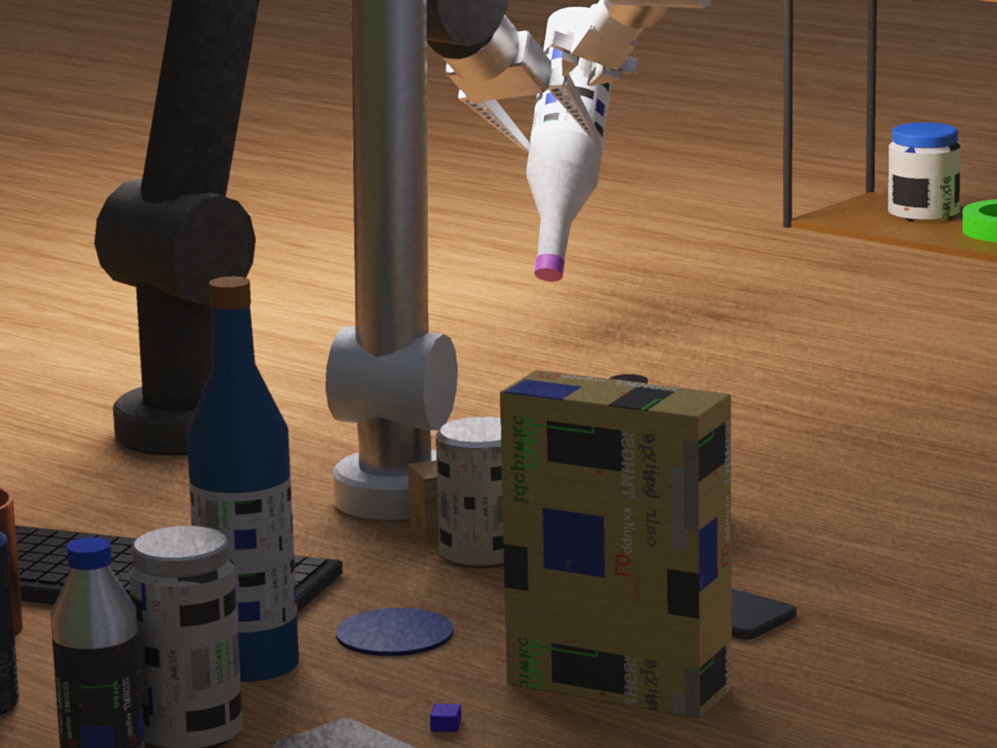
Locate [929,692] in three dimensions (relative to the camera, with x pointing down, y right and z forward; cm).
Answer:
(23.4, 31.6, 223.0)

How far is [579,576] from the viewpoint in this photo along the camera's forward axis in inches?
86.98

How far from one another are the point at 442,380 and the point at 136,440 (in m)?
0.349

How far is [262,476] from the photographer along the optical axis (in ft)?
7.348

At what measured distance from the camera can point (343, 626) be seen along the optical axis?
93.47 inches

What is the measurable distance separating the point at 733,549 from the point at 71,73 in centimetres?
228.4

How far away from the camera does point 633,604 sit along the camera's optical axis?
2.195 metres

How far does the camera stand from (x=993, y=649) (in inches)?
90.83

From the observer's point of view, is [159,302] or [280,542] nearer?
[280,542]

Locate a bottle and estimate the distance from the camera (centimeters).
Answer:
(246,485), 223.7 centimeters

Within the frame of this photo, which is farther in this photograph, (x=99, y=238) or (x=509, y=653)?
(x=99, y=238)

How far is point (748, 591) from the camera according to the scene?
2.437 m

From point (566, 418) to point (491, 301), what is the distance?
1115mm

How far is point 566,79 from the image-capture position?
10.036 feet

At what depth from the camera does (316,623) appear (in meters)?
2.392

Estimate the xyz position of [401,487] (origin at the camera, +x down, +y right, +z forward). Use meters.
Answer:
(0.097, -0.083, 2.602)

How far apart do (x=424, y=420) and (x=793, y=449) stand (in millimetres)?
382

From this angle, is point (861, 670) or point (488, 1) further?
point (488, 1)

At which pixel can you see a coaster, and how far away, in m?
[395, 632], 2.360 m
